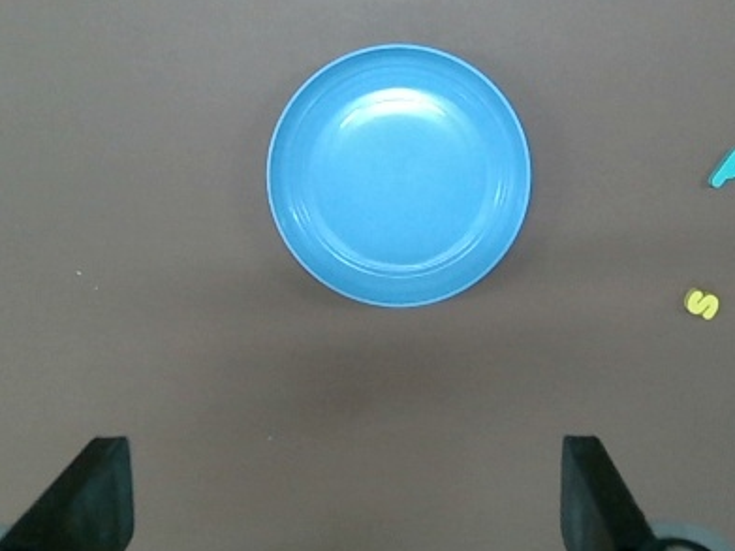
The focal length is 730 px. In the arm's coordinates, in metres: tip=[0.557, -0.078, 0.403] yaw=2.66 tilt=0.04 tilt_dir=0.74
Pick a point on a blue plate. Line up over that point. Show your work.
Blue plate: at (399, 160)
Where the gripper would land: (389, 192)
Gap right in the image ~ 0.009 m
Gap up in the image ~ 0.024 m
Image right, in the arm's axes = (cos(yaw), sin(yaw)) = (cos(2.66), sin(2.66)) = (-0.886, 0.463)
Image up, in the arm's axes = (-sin(yaw), cos(yaw)) = (-0.463, -0.886)
Move = gap right * image right + gap up * image up = 0.009 * (-0.886, 0.463) + 0.024 * (-0.463, -0.886) = (-0.019, -0.017) m
Goal = tip + move = (0.557, -0.078) + (-0.019, -0.017) = (0.538, -0.095) m
Length of the move = sqrt((-0.019)**2 + (-0.017)**2) = 0.025 m
Lined up already (within 0.02 m)? 0.025 >= 0.02, so no
